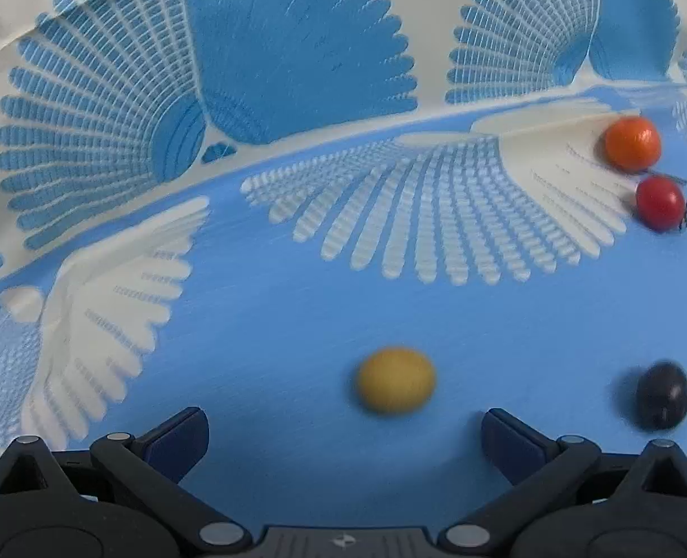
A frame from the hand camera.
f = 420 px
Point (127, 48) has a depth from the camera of 184 mm.
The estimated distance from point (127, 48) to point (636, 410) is 305 mm.
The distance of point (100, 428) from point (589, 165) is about 309 mm.
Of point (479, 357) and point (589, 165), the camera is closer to point (479, 357).
